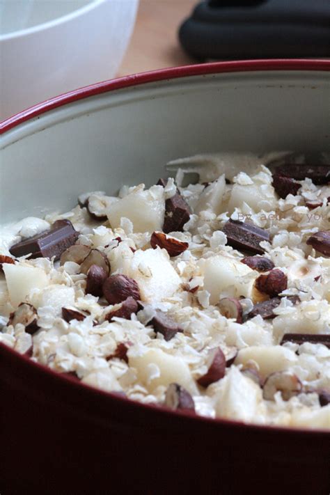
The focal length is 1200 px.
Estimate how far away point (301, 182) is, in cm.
55.9
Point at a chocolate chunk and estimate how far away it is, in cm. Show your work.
Pixel: (48, 241)
Endpoints: (12, 255), (77, 232)
Apparent span = √((77 − 12)² + (255 − 232)²) = 69 px
True span ≈ 3.0 cm
Depth = focal length × true span ÷ apparent span = 1200 × 3.0 ÷ 69 = 52.2 cm
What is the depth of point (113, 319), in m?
0.462
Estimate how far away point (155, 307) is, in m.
0.473
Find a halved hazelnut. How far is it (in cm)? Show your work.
Pixel: (281, 385)
Endpoints: (263, 388), (301, 382)
Apparent span = √((301 − 263)² + (388 − 382)²) = 38 px
True span ≈ 1.3 cm
Depth = focal length × true span ÷ apparent span = 1200 × 1.3 ÷ 38 = 41.1 cm
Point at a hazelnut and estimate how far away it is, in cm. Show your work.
Pixel: (214, 367)
Endpoints: (205, 386), (221, 349)
Apparent span = √((221 − 205)² + (386 − 349)²) = 40 px
True span ≈ 1.4 cm
Depth = focal length × true span ÷ apparent span = 1200 × 1.4 ÷ 40 = 42.0 cm
